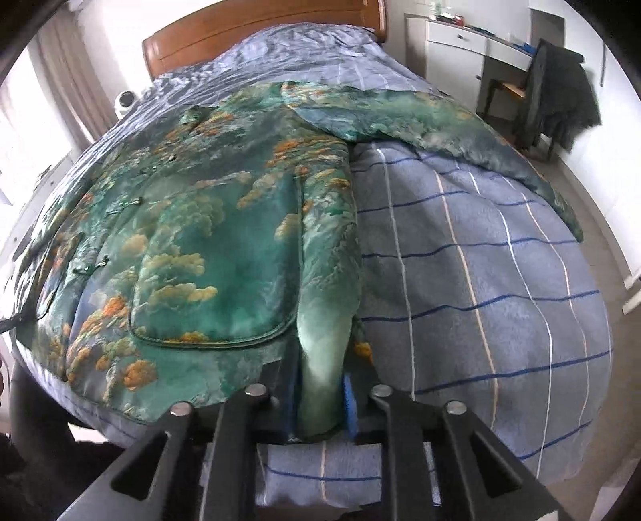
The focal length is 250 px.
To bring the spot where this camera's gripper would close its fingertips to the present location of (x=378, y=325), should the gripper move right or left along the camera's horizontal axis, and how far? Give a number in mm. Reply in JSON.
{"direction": "right", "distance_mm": 38}

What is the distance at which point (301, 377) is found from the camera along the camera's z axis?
3.75 inches

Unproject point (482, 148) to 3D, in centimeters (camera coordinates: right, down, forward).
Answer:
(18.6, -14.1, 19.7)

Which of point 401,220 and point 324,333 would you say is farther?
point 401,220

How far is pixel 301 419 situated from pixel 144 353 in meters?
0.12

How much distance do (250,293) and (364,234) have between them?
0.10 m

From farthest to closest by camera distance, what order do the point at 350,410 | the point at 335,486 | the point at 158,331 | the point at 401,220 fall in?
the point at 401,220 > the point at 158,331 > the point at 335,486 > the point at 350,410

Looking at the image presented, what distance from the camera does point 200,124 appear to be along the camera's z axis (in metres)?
0.38

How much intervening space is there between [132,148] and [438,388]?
0.66 meters

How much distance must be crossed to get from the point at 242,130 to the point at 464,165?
0.29 metres

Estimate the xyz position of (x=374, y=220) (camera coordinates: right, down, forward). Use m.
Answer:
(0.048, -0.045, 0.191)

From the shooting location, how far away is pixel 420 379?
4.72 inches

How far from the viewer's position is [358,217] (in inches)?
7.71

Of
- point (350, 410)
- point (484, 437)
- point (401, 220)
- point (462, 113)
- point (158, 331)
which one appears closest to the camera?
point (484, 437)

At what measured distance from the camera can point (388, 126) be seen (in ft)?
0.79

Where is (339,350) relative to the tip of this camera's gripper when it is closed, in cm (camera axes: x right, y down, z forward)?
(1.0, -0.4, -2.6)

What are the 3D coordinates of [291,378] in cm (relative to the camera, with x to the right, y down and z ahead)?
(-0.9, 3.8, 8.6)

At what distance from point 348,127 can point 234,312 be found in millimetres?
244

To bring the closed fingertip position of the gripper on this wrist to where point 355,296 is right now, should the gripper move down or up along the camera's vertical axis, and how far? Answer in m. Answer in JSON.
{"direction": "up", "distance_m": 0.026}

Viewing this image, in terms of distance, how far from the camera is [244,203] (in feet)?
0.60

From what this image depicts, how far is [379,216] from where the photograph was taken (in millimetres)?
192

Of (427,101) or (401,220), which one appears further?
(427,101)

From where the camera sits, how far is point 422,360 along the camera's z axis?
0.414 feet

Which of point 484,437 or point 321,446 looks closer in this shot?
point 484,437

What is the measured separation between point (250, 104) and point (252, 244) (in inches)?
14.30

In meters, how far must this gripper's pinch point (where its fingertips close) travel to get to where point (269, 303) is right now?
0.03

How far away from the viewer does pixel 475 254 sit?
153mm
